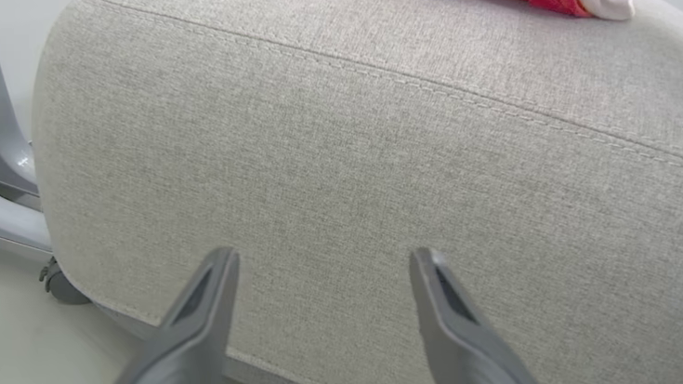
Q: Let me know the depth of the point at (221, 85). Measure in centimeters.
A: The point at (221, 85) sits about 24.0 centimetres away.
Q: Depth comparison between the point at (24, 14) and the point at (229, 156): which is farther?
A: The point at (24, 14) is the more distant one.
Q: Q: distance between the point at (261, 154) and the point at (24, 14) (centimeters)?
A: Around 46.6 centimetres.
Q: Give the depth of the point at (162, 148) relative to the camera. Measure in centimeters.
A: Roughly 25.4 centimetres from the viewpoint.
Q: How far away does the point at (420, 195) sit from the point where this was shot (centimeters)?
A: The camera is 22.2 centimetres from the point at (420, 195).
Q: Give me the depth of the point at (261, 154). Measure in centimeters.
A: I'd estimate 23.9 centimetres.
Q: Find the distance between the point at (24, 136) and the camera. Measure in centimeters.
A: It's roughly 56.6 centimetres from the lens.
